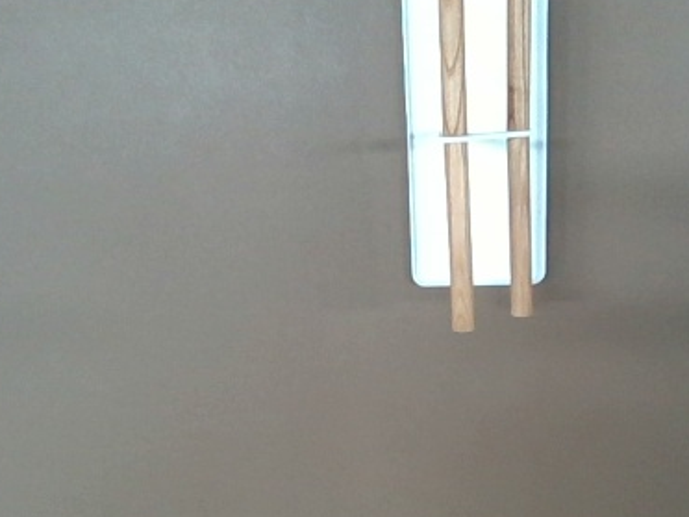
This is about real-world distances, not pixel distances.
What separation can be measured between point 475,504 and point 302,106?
366 millimetres

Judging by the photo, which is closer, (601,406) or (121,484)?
(601,406)

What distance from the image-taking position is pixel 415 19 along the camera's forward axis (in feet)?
1.760

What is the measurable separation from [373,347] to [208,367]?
144mm

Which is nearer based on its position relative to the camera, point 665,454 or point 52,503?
point 665,454

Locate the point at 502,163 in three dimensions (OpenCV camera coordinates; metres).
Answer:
(0.115, -0.068, 0.516)

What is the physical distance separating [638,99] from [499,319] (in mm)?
200

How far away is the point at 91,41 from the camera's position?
1.926 ft

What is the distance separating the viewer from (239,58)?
571 millimetres

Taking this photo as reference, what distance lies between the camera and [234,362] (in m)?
0.621

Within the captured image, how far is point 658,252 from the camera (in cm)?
54.5

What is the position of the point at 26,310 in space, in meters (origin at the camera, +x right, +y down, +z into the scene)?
(-0.269, 0.046, 0.641)

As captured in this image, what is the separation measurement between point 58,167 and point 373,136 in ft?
0.843

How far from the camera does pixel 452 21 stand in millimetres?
417

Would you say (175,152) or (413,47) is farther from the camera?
(175,152)

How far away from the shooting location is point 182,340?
24.56 inches

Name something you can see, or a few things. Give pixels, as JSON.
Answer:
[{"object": "rack", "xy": [476, 115]}]

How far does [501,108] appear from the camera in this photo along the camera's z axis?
0.532 meters
